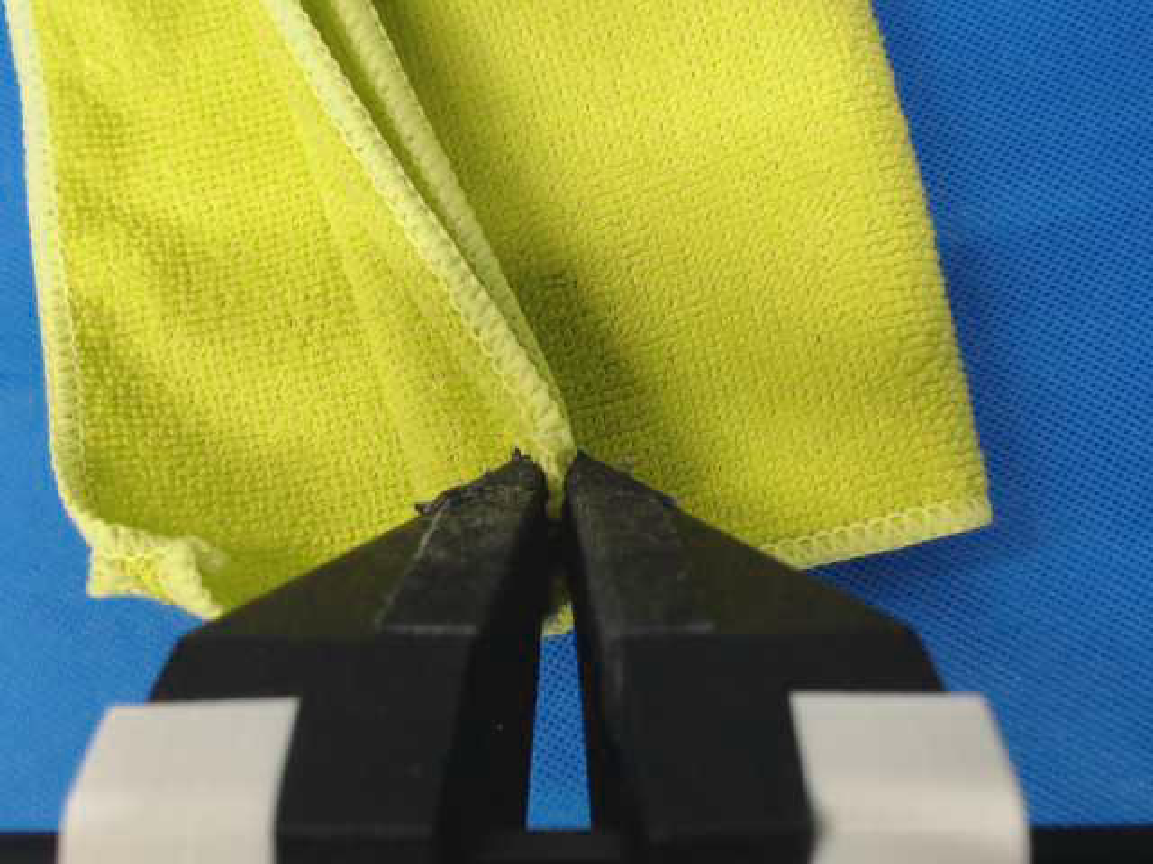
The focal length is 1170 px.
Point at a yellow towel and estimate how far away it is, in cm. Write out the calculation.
Location: (366, 247)
Edge pixels: (42, 313), (932, 238)
Apparent size = sqrt((932 - 42)^2 + (313 - 238)^2) = 893 px
True size ≈ 14.2 cm
Depth = focal length * true size / apparent size = 1170 * 14.2 / 893 = 18.6 cm
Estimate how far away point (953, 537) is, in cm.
20.0
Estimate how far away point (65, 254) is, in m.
0.187
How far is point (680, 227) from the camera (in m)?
0.189
